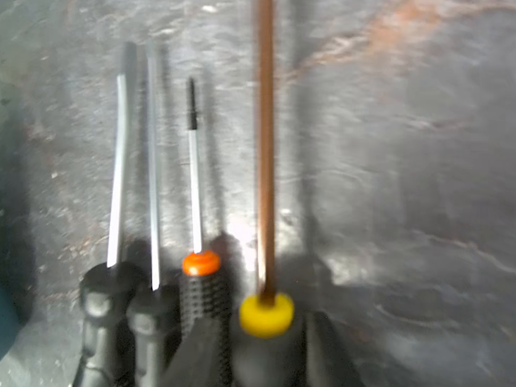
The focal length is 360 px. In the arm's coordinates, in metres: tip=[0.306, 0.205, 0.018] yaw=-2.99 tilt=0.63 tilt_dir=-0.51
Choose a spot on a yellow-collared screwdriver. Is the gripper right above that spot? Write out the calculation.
Yellow-collared screwdriver: at (265, 314)
Going straight down, the gripper lands at: (261, 346)
Gap right in the image ≈ 0.005 m
Gap up in the image ≈ 0.014 m
Image right, in the arm's axes = (cos(yaw), sin(yaw)) = (cos(-2.99), sin(-2.99)) = (-0.989, -0.151)
Image up, in the arm's axes = (-sin(yaw), cos(yaw)) = (0.151, -0.989)
Move = gap right × image right + gap up × image up = 0.005 × (-0.989, -0.151) + 0.014 × (0.151, -0.989) = (-0.003, -0.015) m
New position = tip + move = (0.306, 0.205) + (-0.003, -0.015) = (0.303, 0.190) m
Length of the move = √((-0.003)² + (-0.015)²) = 0.015 m
Lined up (within 0.02 m)? 0.015 < 0.02, so yes
